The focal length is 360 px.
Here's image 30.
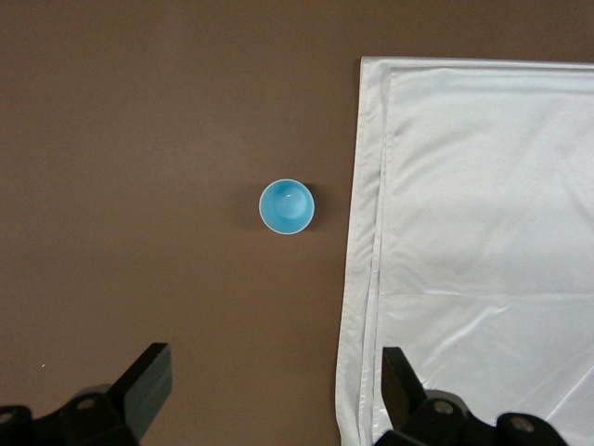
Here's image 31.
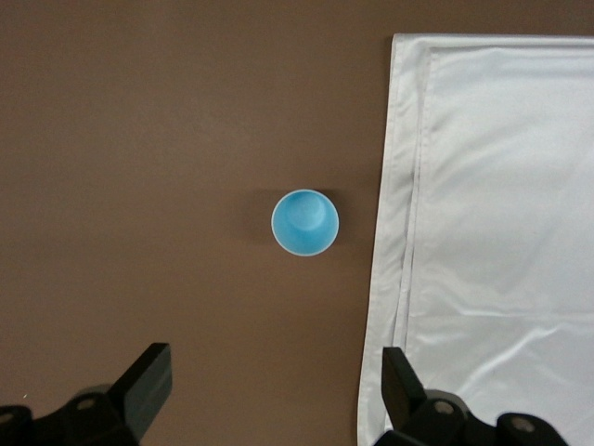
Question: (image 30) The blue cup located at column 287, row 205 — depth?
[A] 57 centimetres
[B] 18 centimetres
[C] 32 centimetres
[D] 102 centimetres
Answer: A

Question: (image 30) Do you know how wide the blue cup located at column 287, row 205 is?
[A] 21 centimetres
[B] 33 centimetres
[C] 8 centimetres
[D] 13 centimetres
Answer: C

